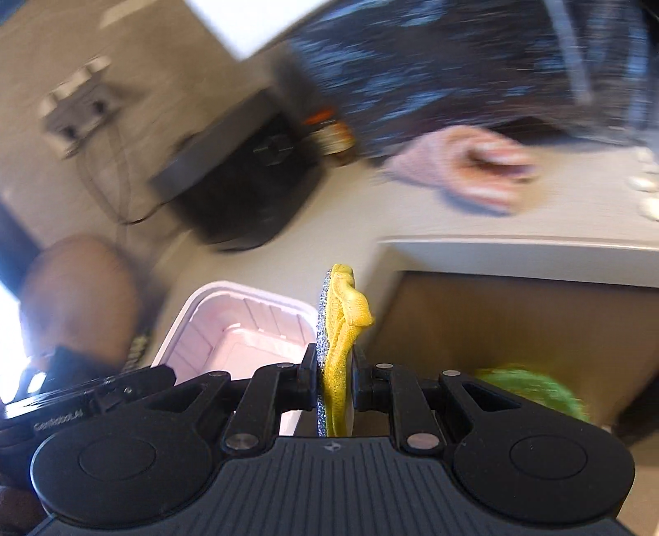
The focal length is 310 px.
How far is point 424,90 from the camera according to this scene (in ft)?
1.053

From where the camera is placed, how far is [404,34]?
261 millimetres

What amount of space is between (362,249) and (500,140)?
0.214 metres

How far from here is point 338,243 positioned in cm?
42.3

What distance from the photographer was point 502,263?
0.943 feet

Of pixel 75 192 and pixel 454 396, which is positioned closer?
pixel 454 396

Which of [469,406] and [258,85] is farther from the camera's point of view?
[258,85]

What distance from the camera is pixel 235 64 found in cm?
56.5

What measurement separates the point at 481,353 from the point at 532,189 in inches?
12.12

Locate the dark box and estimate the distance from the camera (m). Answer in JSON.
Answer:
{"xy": [246, 185], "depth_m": 0.477}

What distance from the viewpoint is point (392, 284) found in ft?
1.239

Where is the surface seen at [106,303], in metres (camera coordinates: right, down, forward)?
(-0.485, 0.052, 0.522)

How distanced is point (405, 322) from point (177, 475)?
1.237ft

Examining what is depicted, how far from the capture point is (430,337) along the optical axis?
43.7 centimetres

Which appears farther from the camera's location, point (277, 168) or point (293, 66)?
point (293, 66)

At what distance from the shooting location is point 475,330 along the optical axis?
1.441 feet

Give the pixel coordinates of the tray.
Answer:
(243,325)

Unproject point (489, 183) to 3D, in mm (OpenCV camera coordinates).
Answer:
(158, -97, 274)

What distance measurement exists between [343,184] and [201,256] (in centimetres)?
42.2
